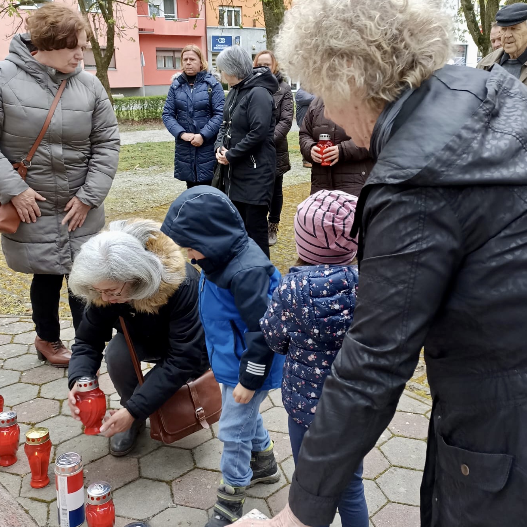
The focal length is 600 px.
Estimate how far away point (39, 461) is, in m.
2.678
